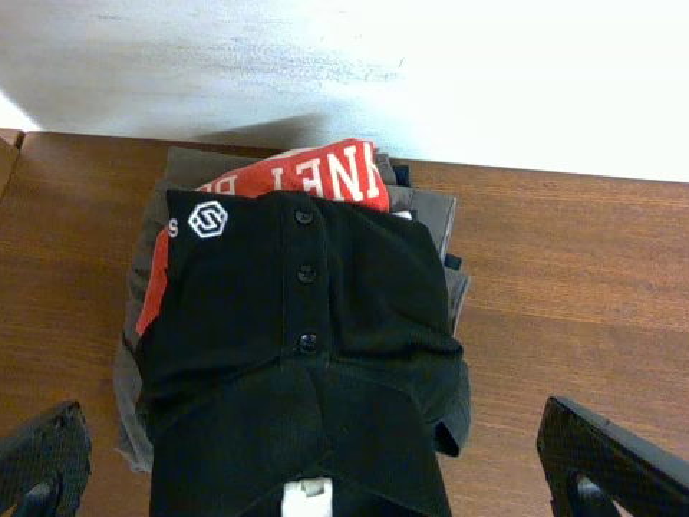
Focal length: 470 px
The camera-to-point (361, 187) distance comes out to 34.6 centimeters.
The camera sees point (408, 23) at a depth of 31.8 centimeters.
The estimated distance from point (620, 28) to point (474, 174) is 18.8 centimeters.
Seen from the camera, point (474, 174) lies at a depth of 47.8 centimeters.
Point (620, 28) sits 30.7 centimeters from the camera.
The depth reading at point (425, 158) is 47.9 centimeters.
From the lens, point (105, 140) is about 50.1 centimeters away.
